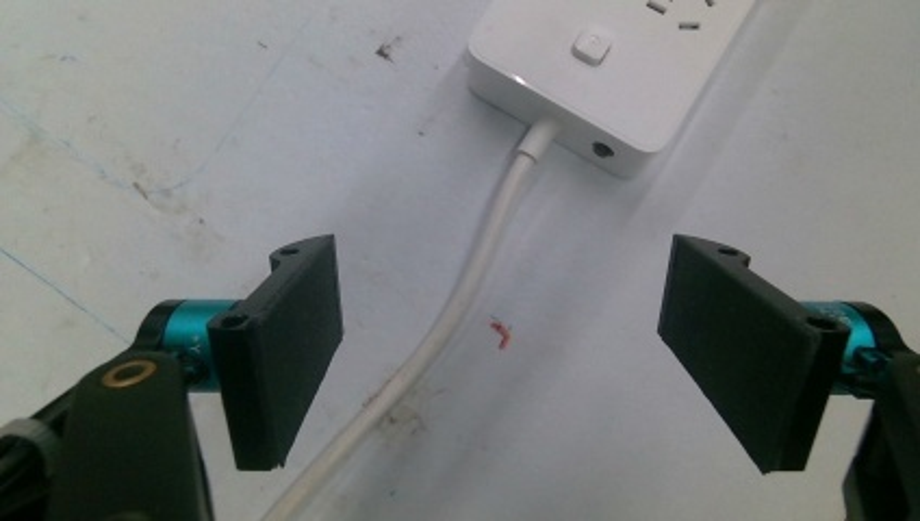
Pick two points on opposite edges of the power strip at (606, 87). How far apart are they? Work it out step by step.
True size: about 9.0 cm
Endpoints: (471, 87), (704, 87)
Size in pixels = 704 - 471 = 233 px
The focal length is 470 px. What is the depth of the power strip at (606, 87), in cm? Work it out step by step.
Depth = focal length * true size / size in pixels = 470 * 9.0 / 233 = 18.2 cm
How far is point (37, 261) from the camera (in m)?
0.210
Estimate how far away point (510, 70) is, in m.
0.178
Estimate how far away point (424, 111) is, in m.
0.208
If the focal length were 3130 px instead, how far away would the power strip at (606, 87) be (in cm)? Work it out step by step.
Depth = focal length * true size / size in pixels = 3130 * 9.0 / 233 = 120.9 cm
